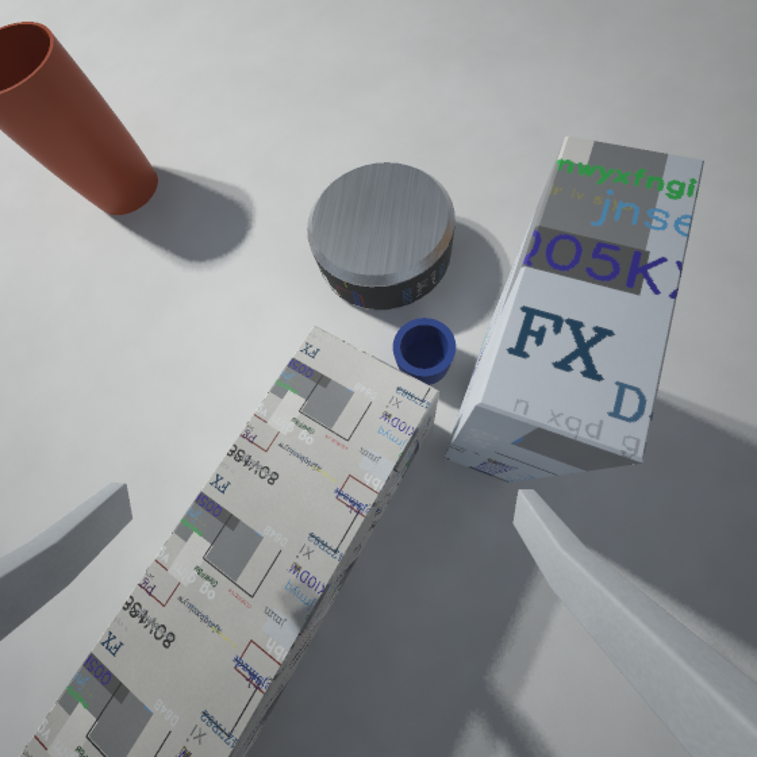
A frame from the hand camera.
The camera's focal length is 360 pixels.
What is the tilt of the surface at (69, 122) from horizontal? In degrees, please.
89
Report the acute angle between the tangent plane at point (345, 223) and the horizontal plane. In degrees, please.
0
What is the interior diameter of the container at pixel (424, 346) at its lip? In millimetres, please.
25
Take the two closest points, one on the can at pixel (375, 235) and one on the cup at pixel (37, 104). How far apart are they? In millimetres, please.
143
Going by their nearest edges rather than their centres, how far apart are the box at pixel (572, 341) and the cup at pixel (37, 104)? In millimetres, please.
262
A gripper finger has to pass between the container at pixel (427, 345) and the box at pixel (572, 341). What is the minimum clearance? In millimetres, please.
12
